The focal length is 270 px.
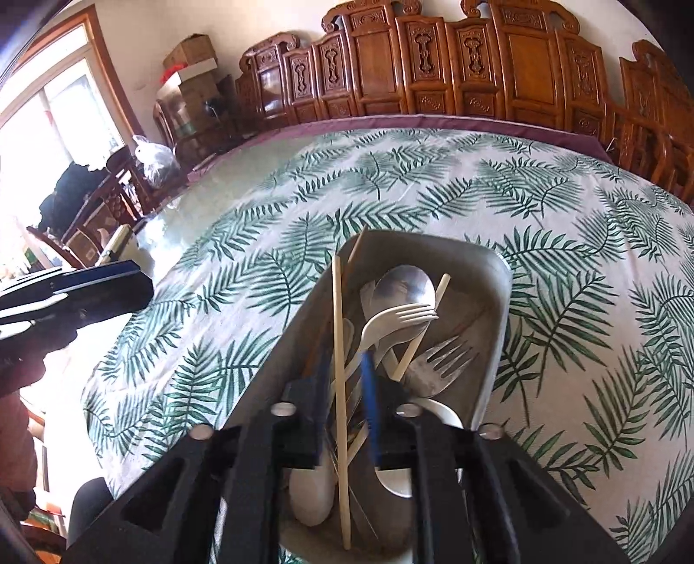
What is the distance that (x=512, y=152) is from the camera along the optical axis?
13.98 inches

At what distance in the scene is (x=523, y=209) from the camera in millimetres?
255

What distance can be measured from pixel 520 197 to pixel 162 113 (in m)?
2.040

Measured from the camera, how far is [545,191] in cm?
26.4

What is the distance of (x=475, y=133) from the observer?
0.421 m

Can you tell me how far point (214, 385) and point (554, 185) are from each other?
0.485 m

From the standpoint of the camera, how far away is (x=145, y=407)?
20.7 centimetres

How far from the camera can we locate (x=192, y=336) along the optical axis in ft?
0.838

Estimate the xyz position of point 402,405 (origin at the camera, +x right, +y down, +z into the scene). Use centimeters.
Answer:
(1.9, 3.7, 8.2)

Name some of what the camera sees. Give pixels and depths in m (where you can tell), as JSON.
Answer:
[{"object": "white fork", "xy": [391, 321], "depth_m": 0.162}, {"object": "metal tray", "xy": [495, 313]}, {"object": "pale chopstick", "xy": [339, 347], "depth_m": 0.159}]

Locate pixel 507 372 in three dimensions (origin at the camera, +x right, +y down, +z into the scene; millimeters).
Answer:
(113, 55, 157)

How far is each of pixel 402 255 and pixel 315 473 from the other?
16.6cm

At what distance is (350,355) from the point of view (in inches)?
7.70

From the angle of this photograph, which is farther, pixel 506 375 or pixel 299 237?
pixel 299 237

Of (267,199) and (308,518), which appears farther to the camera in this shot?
(267,199)

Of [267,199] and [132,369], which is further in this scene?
[267,199]

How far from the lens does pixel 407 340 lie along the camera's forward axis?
0.539 feet

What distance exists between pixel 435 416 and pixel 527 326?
150 mm
